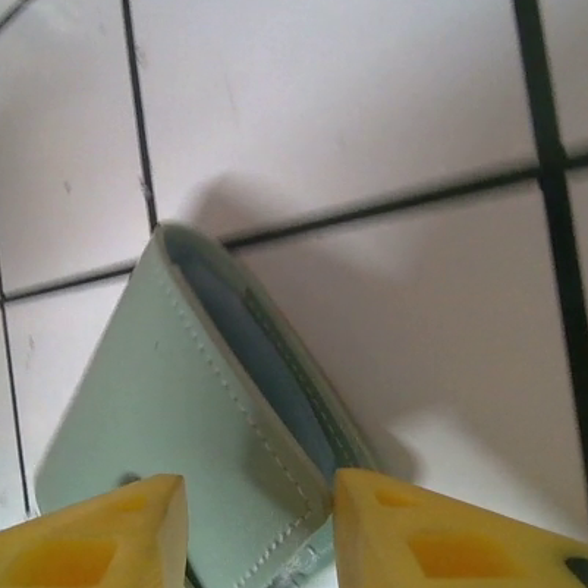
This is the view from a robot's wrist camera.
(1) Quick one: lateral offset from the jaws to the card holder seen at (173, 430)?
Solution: Left 1.7 centimeters
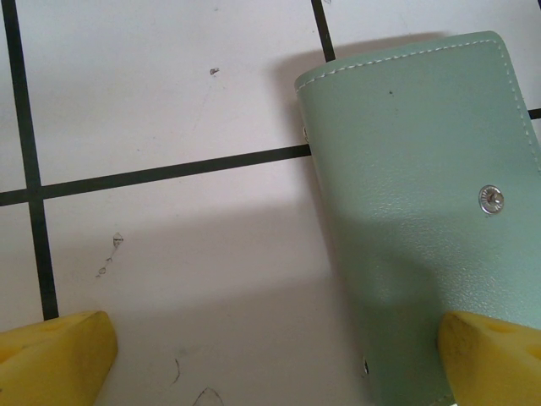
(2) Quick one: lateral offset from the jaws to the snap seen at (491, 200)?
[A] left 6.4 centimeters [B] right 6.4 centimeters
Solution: B
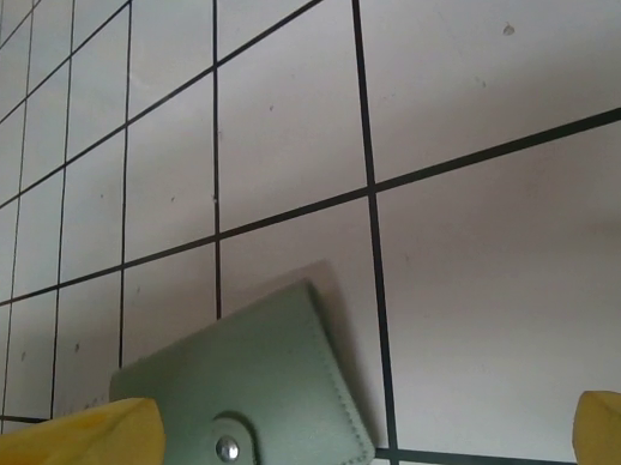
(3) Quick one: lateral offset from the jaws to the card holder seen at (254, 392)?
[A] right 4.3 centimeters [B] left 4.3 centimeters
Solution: B
